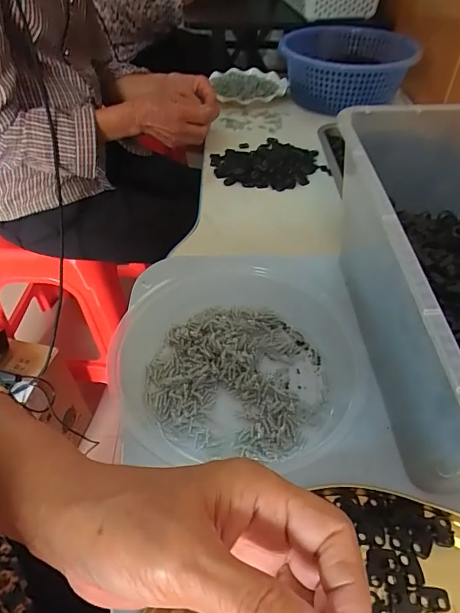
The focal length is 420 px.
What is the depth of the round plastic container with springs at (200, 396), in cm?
35.8
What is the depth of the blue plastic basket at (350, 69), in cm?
92.3
